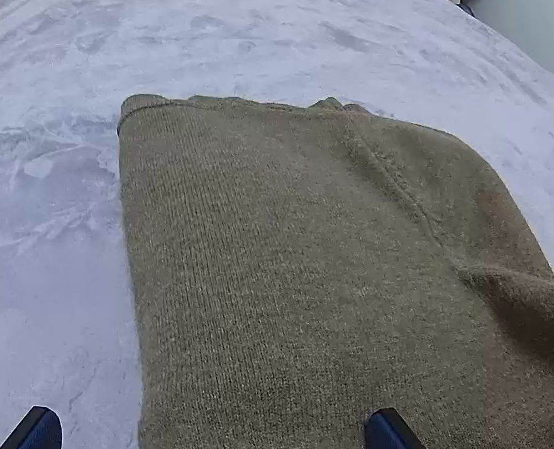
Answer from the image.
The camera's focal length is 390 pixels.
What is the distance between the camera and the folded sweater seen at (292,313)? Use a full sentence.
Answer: The folded sweater seen at (292,313) appears at a camera distance of 0.129m.
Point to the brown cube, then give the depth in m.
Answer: I don't see any brown cube in this image.
